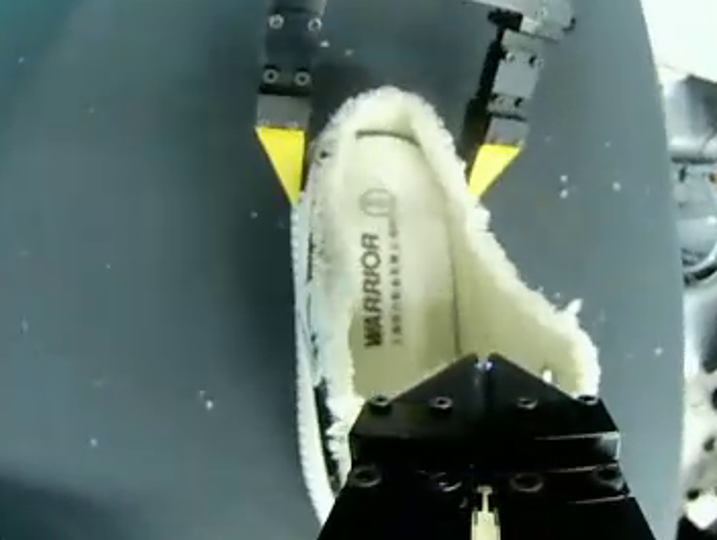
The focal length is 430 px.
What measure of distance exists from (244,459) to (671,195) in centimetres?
33.5

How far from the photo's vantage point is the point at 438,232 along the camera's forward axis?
196 millimetres

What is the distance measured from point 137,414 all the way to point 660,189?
0.366m

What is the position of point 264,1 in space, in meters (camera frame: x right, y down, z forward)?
(-0.061, -0.140, 0.200)

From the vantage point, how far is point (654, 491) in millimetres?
266

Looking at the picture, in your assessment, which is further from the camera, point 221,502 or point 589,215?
point 589,215

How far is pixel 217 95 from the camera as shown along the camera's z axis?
199 millimetres

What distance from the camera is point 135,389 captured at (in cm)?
19.5

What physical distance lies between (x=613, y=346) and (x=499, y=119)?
0.590 ft

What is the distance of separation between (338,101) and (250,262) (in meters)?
0.092

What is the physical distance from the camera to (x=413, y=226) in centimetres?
19.5

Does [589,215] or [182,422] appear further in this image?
[589,215]

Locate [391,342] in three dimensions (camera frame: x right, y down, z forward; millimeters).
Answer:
(14, 33, 197)

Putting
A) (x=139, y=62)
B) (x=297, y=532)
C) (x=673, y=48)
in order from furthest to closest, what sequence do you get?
(x=673, y=48) > (x=297, y=532) > (x=139, y=62)

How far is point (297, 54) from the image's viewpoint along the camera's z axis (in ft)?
0.461

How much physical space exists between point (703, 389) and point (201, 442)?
148.6 cm

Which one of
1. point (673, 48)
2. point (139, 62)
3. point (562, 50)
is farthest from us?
point (673, 48)

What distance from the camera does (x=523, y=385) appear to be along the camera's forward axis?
93 millimetres

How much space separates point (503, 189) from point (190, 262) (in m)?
0.172

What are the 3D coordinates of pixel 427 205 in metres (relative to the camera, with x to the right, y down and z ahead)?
(0.032, -0.029, 0.195)

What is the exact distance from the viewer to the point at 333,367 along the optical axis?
5.14 inches

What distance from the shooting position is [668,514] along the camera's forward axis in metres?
0.273

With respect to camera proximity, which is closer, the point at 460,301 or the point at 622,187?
the point at 460,301
